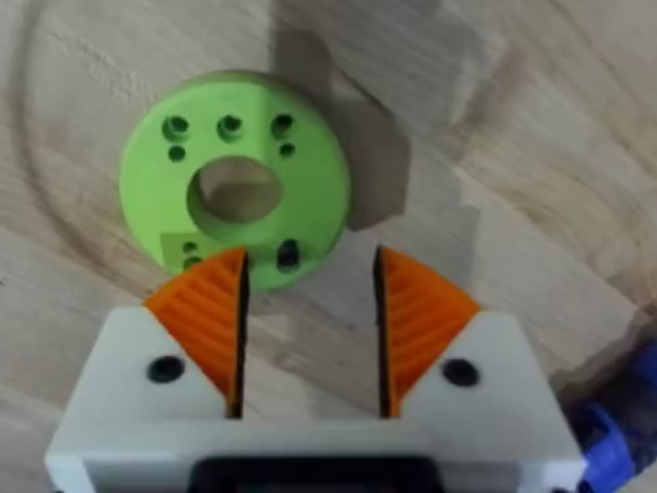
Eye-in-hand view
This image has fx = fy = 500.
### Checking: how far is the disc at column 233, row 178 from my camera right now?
20.4cm.

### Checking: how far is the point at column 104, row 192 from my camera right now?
20.3cm.

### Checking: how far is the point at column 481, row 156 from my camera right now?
21.2cm.

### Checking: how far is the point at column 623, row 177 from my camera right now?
22.3cm.

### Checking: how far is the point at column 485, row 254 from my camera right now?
23.7cm.

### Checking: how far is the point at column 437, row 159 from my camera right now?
21.0cm.

